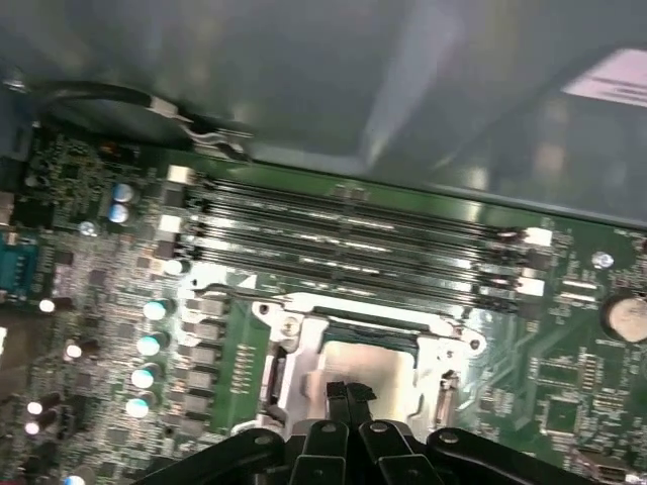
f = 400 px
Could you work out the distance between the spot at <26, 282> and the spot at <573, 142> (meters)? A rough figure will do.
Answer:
That's roughly 0.21 m.
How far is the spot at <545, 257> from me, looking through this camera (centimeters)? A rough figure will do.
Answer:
The camera is 16 cm from the spot at <545, 257>.
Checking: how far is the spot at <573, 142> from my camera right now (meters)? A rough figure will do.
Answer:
Approximately 0.10 m.
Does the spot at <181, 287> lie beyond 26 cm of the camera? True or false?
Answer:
false
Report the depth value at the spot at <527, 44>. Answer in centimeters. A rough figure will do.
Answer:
Around 7 cm.
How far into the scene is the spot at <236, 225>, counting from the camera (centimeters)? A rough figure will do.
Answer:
18 cm from the camera.
